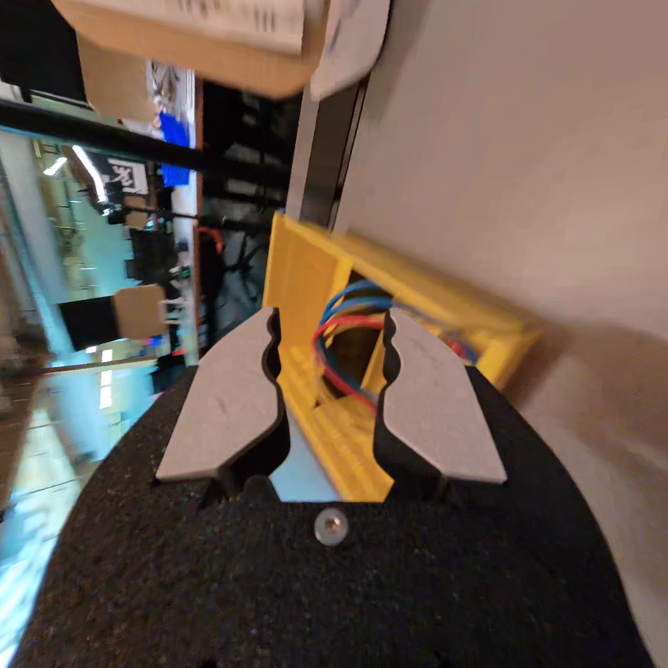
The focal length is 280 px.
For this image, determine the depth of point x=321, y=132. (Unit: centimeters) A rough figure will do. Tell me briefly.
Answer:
Point x=321, y=132 sits 42 cm from the camera.
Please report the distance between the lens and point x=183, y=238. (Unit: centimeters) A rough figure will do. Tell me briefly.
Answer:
The camera is separated from point x=183, y=238 by 155 cm.
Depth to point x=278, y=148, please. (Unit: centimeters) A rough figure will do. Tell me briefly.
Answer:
From the lens, point x=278, y=148 is about 188 cm away.
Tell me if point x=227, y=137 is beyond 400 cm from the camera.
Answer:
No.
